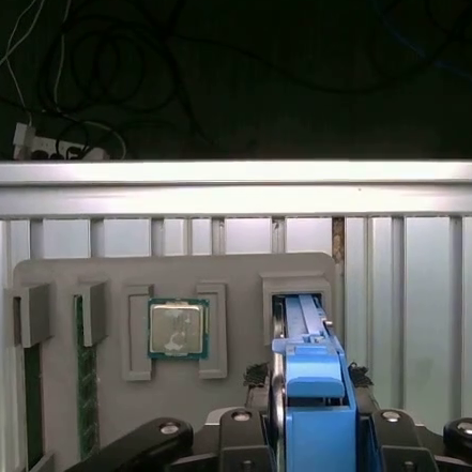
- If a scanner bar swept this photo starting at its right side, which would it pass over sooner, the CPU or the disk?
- The disk.
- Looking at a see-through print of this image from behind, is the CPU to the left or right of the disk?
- Right.
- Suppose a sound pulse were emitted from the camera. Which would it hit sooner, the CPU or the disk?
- The disk.
